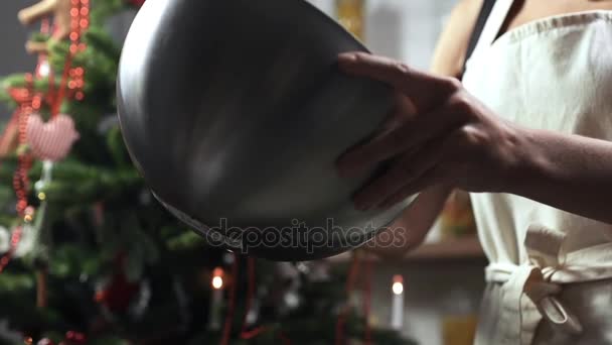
The range from the camera to the red heart ornament at (51, 136) is 5 feet.
Between the red heart ornament at (51, 136) and the white candle at (216, 300), the distance is 1 foot.
